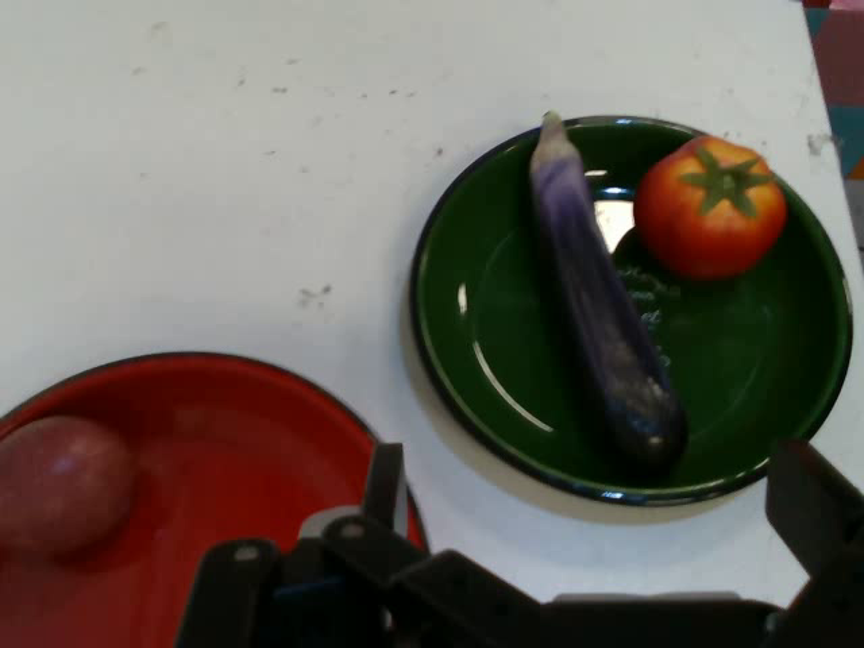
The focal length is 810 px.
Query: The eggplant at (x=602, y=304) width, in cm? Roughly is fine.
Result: 3cm
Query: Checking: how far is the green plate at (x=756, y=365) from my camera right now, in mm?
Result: It's 436mm away.
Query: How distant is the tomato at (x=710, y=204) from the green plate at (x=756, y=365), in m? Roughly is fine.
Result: Around 0.09m, point to point.
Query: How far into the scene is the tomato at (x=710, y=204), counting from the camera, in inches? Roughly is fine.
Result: 16in.
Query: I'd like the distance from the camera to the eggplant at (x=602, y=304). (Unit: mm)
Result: Somewhere near 410mm.
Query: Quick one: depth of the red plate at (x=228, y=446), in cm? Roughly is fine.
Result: Around 42cm.
